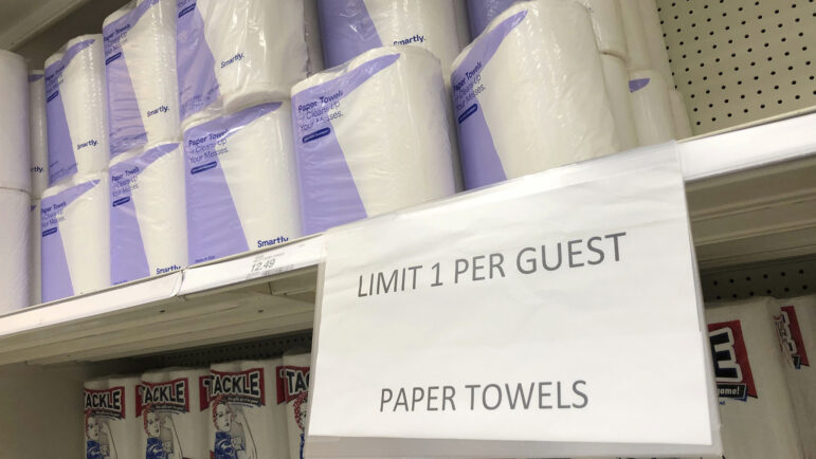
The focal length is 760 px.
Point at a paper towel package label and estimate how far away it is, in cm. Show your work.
Location: (731, 361)
Endpoints: (722, 323), (741, 400)
Size in pixels = √((741 - 722)² + (400 - 323)²) = 79 px
True size ≈ 10.7 cm
Depth = focal length × true size / size in pixels = 760 × 10.7 / 79 = 102.9 cm
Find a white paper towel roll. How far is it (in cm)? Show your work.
Location: (370, 138)
Endpoints: (311, 233), (423, 51)
Size in pixels = √((423 - 311)² + (233 - 51)²) = 214 px
True size ≈ 30.0 cm
Depth = focal length × true size / size in pixels = 760 × 30.0 / 214 = 106.5 cm
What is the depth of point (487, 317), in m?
0.781
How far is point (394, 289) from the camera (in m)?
0.849
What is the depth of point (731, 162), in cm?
74.8
